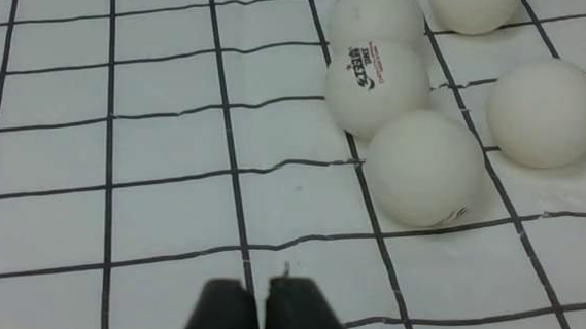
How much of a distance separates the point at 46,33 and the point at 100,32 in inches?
0.97

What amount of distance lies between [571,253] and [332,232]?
79 mm

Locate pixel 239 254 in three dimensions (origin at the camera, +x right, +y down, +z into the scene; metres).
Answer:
(-0.018, 0.031, 0.319)

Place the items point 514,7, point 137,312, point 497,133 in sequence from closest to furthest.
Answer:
point 137,312 → point 497,133 → point 514,7

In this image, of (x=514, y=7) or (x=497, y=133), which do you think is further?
(x=514, y=7)

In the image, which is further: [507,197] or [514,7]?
[514,7]

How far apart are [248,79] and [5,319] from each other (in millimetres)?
147

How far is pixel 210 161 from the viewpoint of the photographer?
355mm

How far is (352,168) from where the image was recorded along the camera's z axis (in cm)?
35.1

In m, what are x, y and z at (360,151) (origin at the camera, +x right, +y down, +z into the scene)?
(0.026, -0.005, 0.358)

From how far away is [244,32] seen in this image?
1.372 feet

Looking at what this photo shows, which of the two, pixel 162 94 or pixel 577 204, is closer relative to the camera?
pixel 577 204

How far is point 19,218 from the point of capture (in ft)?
1.09

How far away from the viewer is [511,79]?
0.34 meters

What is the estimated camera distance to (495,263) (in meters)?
0.32

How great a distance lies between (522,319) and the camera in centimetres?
29.9

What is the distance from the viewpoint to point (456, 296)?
1.004ft

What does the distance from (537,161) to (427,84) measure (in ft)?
0.16

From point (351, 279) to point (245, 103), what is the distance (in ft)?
0.33

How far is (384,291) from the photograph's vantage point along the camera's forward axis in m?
0.31

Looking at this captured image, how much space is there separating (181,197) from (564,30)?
0.19 m

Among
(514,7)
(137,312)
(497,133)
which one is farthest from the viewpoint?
(514,7)

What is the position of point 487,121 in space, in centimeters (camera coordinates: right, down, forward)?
(7.6, -1.7, 37.0)
